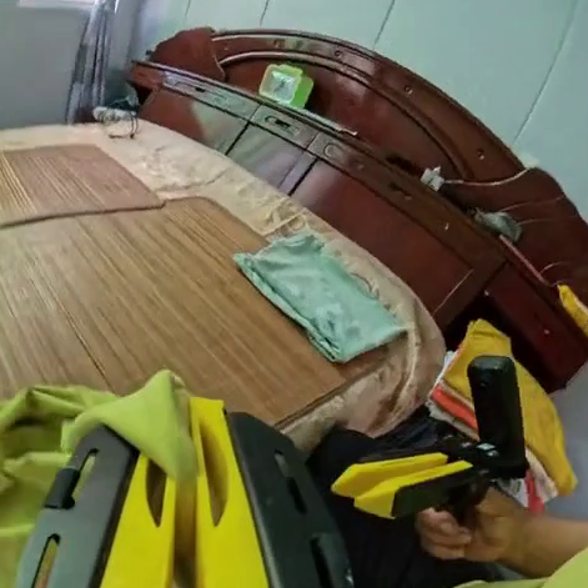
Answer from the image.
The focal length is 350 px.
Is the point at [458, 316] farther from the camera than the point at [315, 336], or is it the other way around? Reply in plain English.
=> Of the point at [458, 316] and the point at [315, 336], the one with the larger depth is the point at [458, 316].
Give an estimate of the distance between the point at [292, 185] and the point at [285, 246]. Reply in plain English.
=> The point at [292, 185] and the point at [285, 246] sit about 0.44 m from each other.
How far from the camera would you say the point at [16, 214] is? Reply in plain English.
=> The range from the camera to the point at [16, 214] is 0.92 m.
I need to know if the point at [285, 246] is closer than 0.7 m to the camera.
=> no
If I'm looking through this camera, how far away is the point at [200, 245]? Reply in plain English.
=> The picture puts the point at [200, 245] at a depth of 1.16 m.
